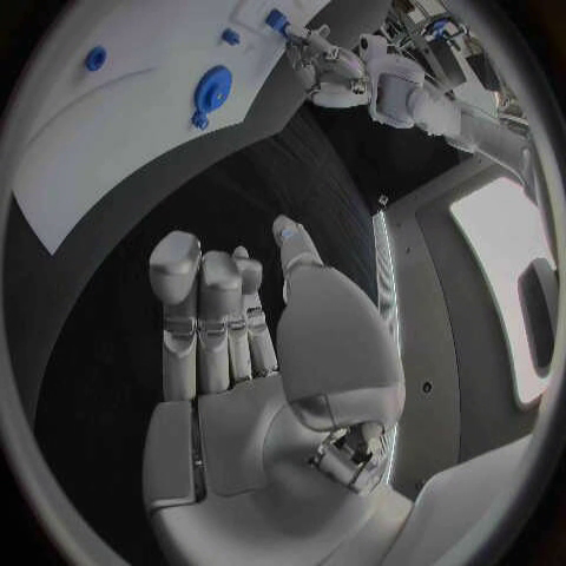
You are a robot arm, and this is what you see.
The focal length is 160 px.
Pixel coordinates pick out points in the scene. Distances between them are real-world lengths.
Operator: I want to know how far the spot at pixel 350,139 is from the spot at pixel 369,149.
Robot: 0.34 m
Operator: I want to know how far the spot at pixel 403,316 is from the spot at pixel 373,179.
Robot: 1.97 m
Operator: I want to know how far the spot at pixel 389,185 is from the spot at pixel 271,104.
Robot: 2.78 m
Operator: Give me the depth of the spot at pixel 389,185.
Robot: 2.13 m
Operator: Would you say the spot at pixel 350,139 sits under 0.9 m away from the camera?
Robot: no
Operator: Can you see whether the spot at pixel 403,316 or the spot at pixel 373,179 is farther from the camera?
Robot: the spot at pixel 373,179
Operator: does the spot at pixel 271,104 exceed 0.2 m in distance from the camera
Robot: yes
